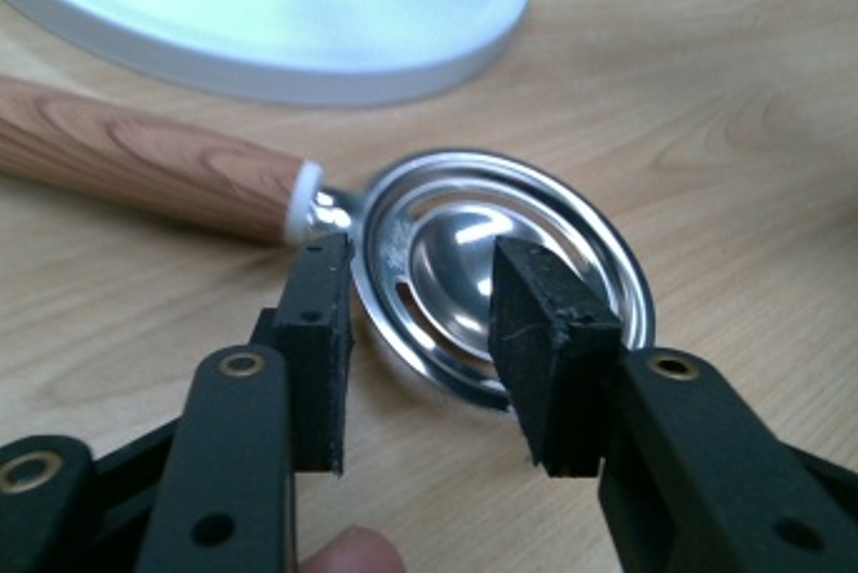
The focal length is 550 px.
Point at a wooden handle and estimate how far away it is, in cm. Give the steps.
Pixel: (96, 148)
Edge pixels: (58, 184), (81, 97)
Size in the image = √((81 − 58)² + (184 − 97)²) = 90 px
True size ≈ 1.9 cm
Depth = focal length × true size / size in the image = 550 × 1.9 / 90 = 11.6 cm
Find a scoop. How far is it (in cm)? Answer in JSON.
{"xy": [454, 198], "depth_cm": 12.7}
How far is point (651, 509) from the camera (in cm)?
6.1
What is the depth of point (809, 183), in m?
0.20
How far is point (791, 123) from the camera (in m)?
0.22
